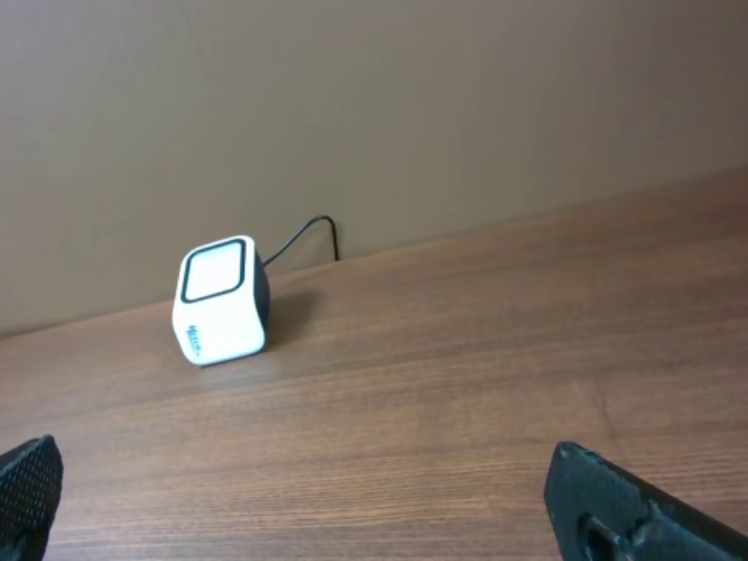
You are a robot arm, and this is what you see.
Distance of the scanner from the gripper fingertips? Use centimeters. 40.2
